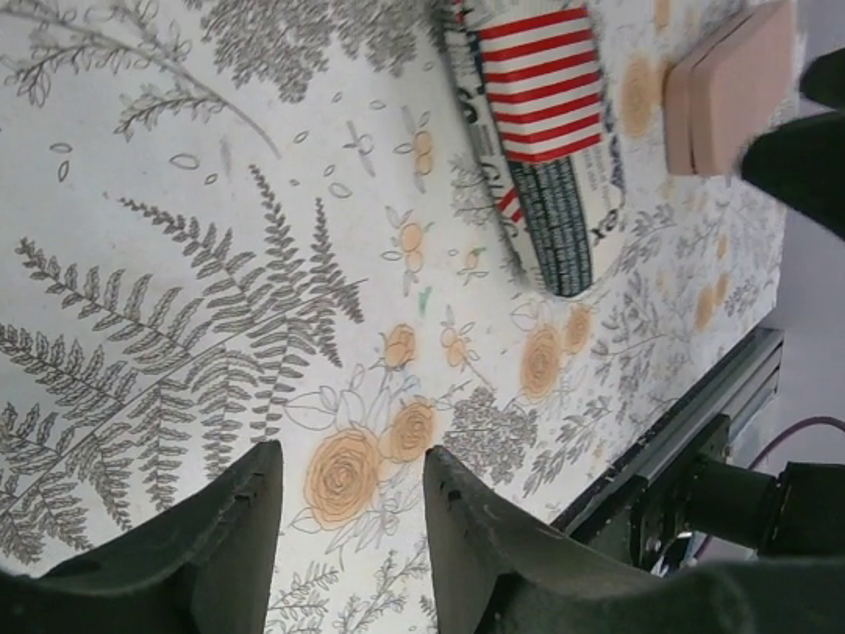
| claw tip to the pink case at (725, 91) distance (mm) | 375 |
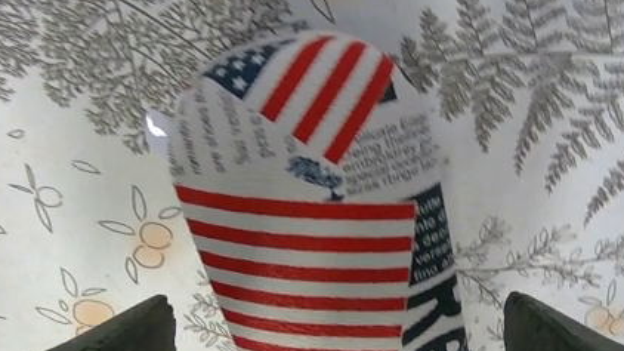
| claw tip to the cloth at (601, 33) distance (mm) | 103 |
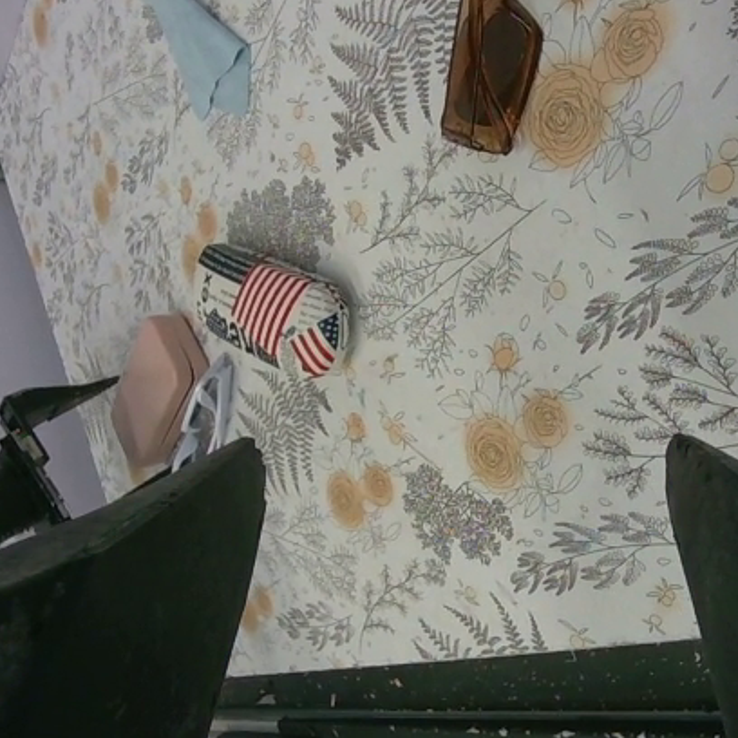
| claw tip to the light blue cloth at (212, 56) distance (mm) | 443 |
